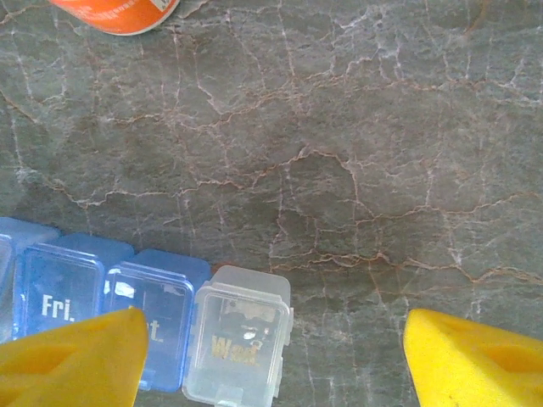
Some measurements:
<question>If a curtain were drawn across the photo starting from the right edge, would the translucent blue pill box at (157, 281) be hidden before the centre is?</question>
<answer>no</answer>
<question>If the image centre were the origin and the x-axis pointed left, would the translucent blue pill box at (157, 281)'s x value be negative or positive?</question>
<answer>positive</answer>
